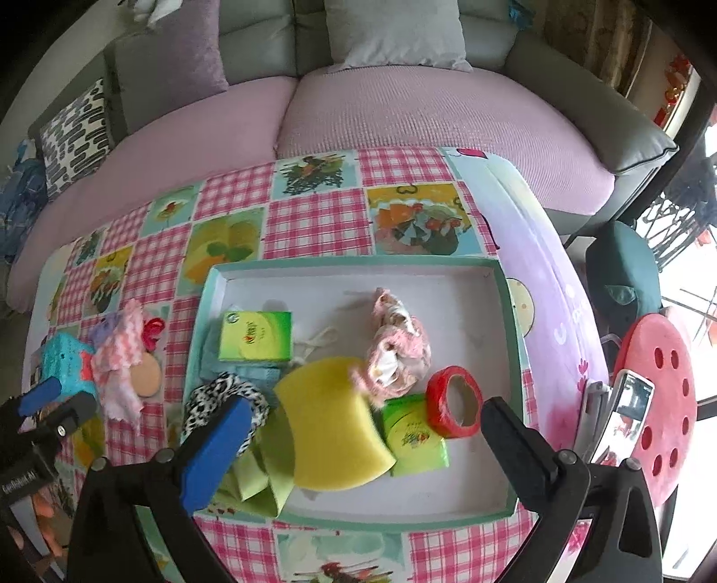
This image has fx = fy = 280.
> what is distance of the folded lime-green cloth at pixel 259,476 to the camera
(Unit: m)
0.179 m from the camera.
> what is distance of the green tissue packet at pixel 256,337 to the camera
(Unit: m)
0.215 m from the camera.
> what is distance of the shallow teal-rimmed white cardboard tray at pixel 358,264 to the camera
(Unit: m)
0.252 m from the camera.
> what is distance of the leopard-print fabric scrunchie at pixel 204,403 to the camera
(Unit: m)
0.200 m from the camera.
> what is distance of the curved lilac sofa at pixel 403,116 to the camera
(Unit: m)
0.397 m from the camera.
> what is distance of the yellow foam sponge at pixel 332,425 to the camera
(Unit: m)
0.179 m from the camera.
